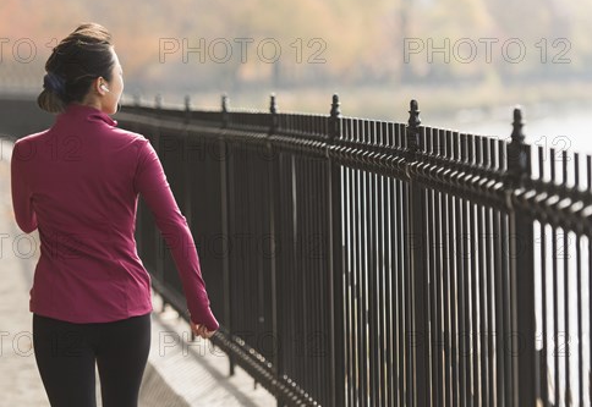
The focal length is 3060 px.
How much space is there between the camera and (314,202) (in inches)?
559

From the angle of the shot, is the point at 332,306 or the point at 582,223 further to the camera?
the point at 332,306

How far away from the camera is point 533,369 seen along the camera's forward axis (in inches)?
347

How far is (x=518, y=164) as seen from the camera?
8.84m

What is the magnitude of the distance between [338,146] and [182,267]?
3.33 meters

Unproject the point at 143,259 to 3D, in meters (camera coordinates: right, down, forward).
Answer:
(-1.31, 0.48, 26.29)

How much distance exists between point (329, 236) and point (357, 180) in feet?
3.35

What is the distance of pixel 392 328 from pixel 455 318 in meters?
1.53

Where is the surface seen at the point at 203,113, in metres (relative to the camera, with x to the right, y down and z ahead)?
(-0.60, -0.59, 20.03)

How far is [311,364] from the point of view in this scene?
47.7 ft

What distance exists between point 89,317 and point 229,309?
8.57 m

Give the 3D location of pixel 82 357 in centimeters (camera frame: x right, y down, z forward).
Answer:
(-70, 51, 1003)

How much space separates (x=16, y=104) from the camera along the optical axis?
249 feet

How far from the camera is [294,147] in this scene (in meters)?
14.9

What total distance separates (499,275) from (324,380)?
15.8 feet

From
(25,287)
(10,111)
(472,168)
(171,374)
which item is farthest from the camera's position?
(10,111)

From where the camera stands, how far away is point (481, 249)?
9614 millimetres

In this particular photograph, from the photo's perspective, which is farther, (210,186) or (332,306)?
(210,186)

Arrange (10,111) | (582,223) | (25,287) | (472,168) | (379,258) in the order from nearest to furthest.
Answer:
(582,223) → (472,168) → (379,258) → (25,287) → (10,111)

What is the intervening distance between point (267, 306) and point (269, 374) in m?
0.57

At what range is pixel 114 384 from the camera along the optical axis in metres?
10.1

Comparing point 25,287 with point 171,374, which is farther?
point 25,287

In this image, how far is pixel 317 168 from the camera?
14.1 m
